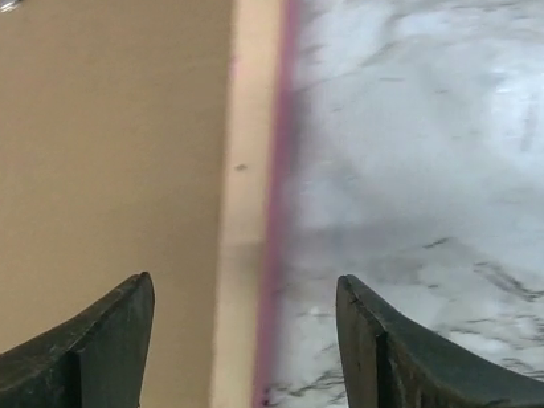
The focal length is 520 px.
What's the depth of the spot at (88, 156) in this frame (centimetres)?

20.2 cm from the camera.

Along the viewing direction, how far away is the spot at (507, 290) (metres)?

0.174 m.

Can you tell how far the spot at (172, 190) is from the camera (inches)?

Estimated at 7.7 in.

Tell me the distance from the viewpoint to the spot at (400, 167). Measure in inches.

Around 7.0 in.

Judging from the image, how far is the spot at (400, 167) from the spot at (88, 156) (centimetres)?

I get 11.8 cm.

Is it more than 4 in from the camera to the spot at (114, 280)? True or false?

True

